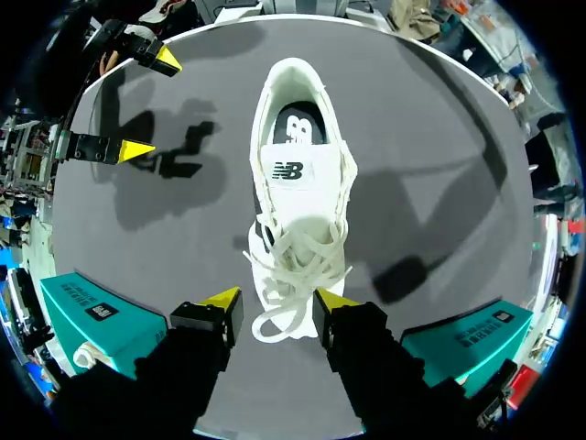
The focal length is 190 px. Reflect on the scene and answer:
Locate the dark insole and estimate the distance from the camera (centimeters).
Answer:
(297, 124), 20.0 centimeters

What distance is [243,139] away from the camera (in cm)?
24.8

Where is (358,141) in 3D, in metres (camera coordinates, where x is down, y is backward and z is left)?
(-0.108, -0.241, -0.099)

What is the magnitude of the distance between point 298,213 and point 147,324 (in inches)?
11.27

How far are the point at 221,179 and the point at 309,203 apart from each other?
0.14 m

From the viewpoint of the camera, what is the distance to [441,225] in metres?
0.23

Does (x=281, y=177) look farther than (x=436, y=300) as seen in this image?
No

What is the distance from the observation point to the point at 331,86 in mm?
243

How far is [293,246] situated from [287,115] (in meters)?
0.15

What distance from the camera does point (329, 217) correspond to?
16.5 cm

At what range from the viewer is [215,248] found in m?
0.25

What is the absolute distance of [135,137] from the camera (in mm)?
257

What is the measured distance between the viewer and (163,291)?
251 millimetres

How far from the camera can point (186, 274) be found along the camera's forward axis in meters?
0.25

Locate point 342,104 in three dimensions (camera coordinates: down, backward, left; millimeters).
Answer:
(-169, -242, -83)

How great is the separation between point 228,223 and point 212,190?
5.1 cm

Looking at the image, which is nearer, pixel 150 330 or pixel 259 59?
pixel 150 330

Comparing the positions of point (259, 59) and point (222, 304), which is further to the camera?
point (259, 59)
